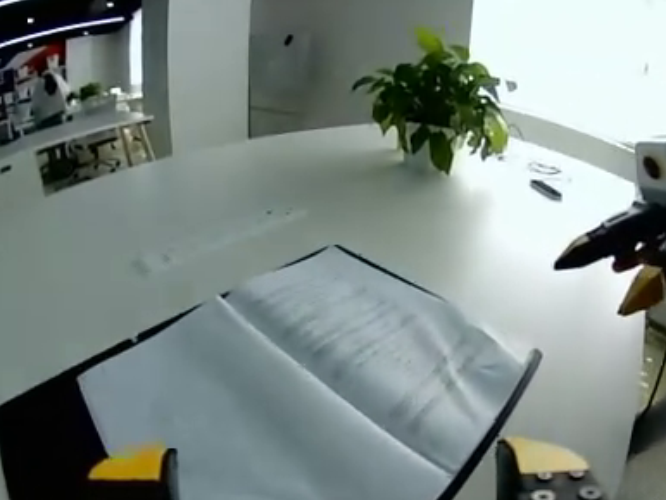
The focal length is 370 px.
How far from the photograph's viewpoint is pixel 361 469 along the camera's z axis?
0.730 ft

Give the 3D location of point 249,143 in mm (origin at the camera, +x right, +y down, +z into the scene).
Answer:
(-268, -345, 1121)

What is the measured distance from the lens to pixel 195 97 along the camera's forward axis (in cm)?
253.4

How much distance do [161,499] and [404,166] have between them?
958 millimetres

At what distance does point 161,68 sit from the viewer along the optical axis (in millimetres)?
2309

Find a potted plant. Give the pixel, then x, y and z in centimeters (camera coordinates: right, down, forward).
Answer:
(435, 111), at (23.7, -32.8, 78.5)

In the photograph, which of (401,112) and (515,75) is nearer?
(401,112)

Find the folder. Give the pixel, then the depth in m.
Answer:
(297,404), 0.272 m

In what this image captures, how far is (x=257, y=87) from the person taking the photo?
11.098ft

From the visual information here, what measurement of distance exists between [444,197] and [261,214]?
0.386 m

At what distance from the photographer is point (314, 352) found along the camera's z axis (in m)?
0.322

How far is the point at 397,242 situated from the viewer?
545mm

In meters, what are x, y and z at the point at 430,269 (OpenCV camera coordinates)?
(0.131, 0.026, 0.479)

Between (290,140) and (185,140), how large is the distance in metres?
1.864

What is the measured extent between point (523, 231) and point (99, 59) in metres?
7.487

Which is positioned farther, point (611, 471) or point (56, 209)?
point (56, 209)

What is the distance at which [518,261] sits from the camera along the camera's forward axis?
517mm

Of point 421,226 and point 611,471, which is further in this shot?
point 421,226

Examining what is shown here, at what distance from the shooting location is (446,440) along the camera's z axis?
24.3 centimetres
